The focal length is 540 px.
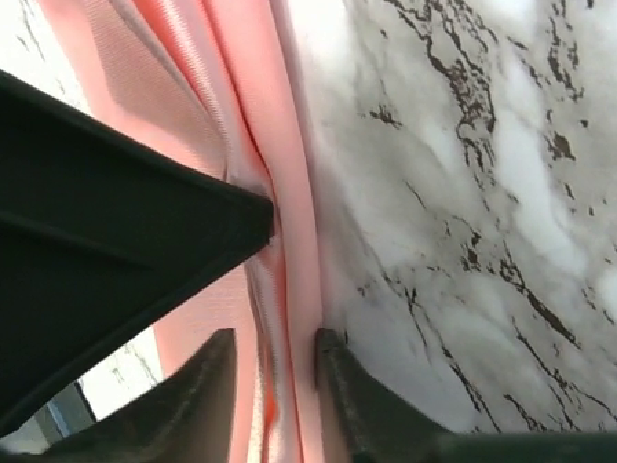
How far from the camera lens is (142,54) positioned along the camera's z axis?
15.0cm

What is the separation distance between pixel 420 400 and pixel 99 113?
0.140 m

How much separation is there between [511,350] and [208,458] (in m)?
0.065

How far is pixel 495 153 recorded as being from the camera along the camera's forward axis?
10.2 centimetres

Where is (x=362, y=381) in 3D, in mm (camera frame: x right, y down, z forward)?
(10, 29, 103)

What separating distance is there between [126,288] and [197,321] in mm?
64

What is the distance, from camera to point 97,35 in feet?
0.532

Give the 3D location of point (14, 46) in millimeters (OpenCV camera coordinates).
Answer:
(-124, -78, 229)

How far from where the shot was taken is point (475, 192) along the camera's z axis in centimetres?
10.7

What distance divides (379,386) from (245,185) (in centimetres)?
6.4

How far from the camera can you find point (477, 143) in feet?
0.341

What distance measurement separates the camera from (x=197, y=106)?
0.470 feet

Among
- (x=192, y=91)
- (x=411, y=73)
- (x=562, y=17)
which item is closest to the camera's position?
(x=562, y=17)

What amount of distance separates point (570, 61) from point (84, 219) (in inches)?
3.65

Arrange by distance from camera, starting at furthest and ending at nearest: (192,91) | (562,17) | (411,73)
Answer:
(192,91) > (411,73) > (562,17)

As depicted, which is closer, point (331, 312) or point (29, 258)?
point (29, 258)

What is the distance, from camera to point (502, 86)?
0.320 feet

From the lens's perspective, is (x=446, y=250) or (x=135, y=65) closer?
(x=446, y=250)

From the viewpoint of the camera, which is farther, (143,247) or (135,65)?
(135,65)

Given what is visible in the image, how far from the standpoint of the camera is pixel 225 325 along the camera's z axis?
0.166 metres

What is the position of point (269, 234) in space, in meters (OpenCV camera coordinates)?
(-0.010, 0.001, 0.139)

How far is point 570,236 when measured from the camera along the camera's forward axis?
9.7 centimetres
